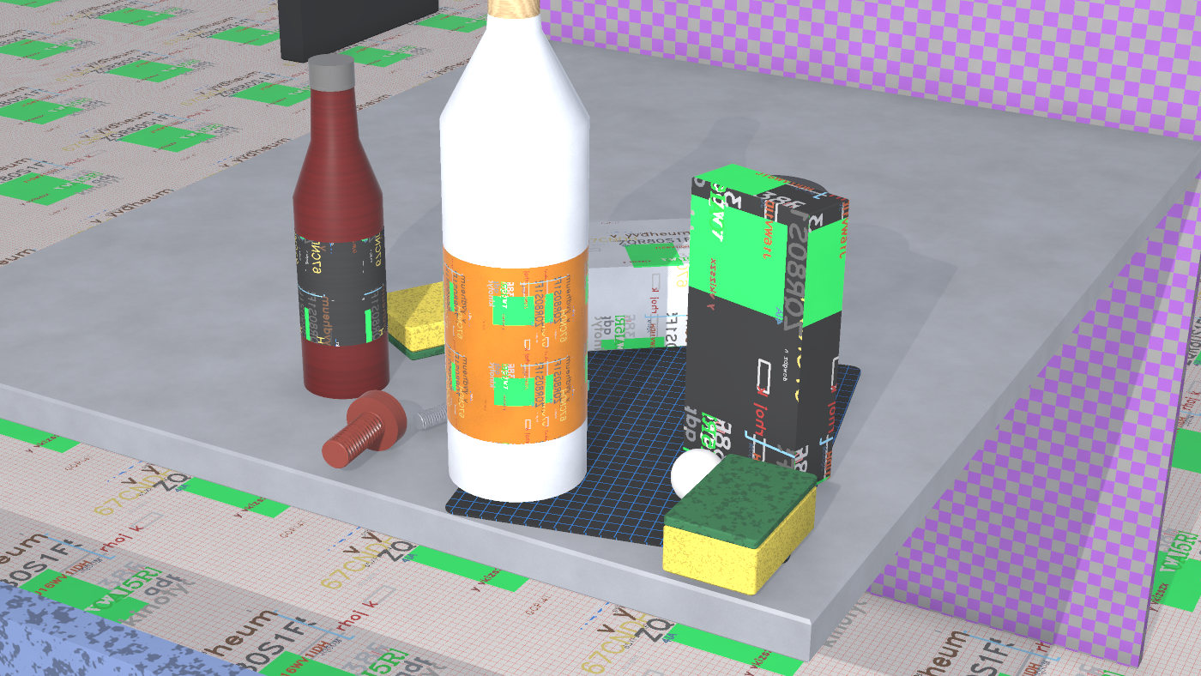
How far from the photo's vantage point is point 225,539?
2.309 meters

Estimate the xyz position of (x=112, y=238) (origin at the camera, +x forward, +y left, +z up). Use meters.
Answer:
(1.557, 0.406, 0.083)

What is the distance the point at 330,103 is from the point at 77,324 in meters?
0.315

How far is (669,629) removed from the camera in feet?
7.004

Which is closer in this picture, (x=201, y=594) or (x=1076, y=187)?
(x=1076, y=187)

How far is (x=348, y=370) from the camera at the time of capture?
127.5cm

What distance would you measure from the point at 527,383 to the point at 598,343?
241 mm

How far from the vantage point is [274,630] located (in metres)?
2.124

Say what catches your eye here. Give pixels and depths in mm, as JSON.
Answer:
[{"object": "sponge", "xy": [739, 523], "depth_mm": 1055}, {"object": "bolt", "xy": [366, 428], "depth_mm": 1188}]

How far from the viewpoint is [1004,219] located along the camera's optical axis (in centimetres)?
162.3

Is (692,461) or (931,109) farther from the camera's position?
(931,109)

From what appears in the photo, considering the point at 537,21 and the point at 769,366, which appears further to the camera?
the point at 769,366

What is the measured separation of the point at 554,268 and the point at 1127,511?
3.651 feet

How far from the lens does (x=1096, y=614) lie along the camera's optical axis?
2.071m

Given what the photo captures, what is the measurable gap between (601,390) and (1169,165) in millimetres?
738

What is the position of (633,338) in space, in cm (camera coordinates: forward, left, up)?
(135.7, -2.4, 0.0)

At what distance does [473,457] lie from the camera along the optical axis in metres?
1.147

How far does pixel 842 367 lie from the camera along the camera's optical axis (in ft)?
4.382
